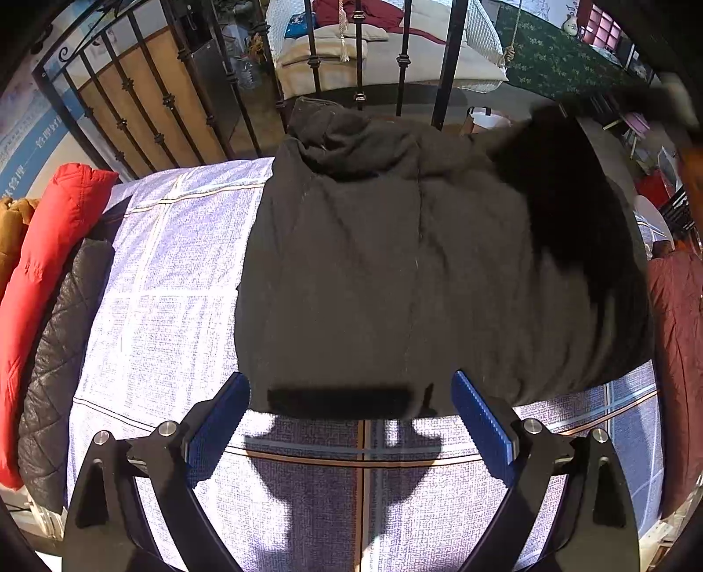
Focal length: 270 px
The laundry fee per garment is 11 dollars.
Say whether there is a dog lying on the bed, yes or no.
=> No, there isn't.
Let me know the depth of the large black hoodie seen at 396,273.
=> Its depth is about 244 millimeters.
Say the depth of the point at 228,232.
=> The depth is 300 millimeters.
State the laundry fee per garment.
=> 11 dollars
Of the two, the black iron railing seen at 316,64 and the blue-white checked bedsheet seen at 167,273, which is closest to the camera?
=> Looks like the blue-white checked bedsheet.
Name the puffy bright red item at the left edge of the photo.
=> A padded jacket
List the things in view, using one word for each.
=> jacket, bedsheet, railing, gripper, chair, cushion, shadow
